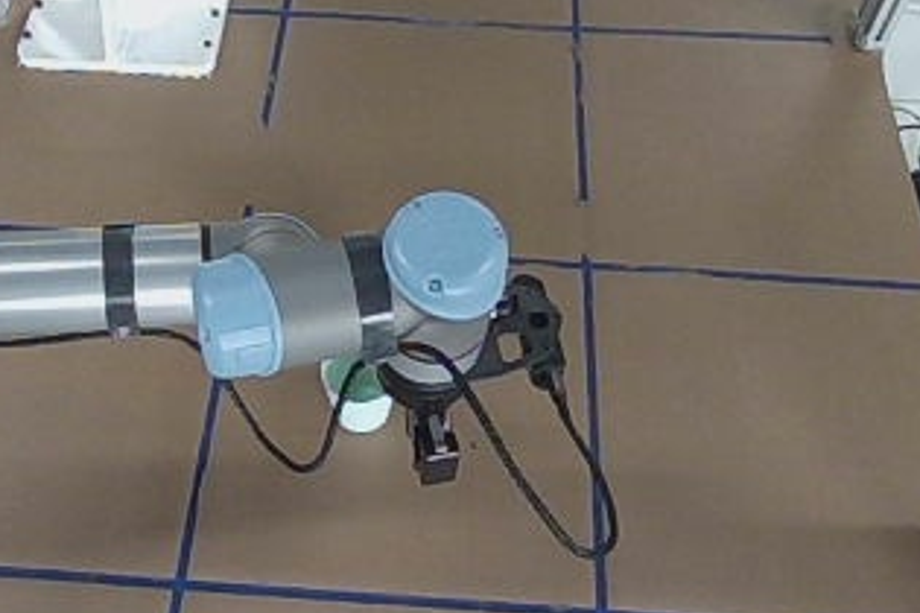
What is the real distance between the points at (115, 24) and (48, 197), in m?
0.248
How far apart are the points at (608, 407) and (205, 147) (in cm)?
58.6
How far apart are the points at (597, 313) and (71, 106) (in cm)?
71.2
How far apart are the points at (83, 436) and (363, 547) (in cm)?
31.5
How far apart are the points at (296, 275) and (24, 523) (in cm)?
56.0
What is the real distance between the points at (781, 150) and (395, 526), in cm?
69.4
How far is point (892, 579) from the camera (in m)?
1.029
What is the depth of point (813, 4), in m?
1.499
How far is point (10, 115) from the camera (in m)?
1.368
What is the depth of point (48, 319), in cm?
75.3
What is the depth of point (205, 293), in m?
0.647
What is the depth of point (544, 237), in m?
1.261
